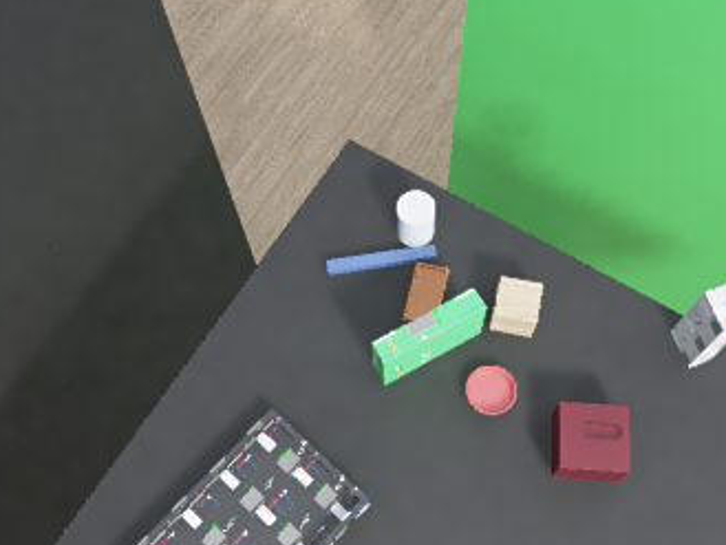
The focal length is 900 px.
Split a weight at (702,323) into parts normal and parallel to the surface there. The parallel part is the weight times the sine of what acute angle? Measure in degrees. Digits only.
90

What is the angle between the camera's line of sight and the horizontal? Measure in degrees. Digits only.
66

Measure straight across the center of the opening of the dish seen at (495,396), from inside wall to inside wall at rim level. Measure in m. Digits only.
0.05

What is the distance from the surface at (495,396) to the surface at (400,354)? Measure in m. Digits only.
0.13

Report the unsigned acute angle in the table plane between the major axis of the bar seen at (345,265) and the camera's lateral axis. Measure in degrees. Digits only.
8

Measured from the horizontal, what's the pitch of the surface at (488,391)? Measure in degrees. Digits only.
0

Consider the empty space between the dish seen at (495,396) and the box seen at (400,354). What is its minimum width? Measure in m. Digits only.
0.04

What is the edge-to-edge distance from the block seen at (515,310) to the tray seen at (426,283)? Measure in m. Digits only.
0.06

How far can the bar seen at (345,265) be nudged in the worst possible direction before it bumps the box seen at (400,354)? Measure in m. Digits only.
0.08

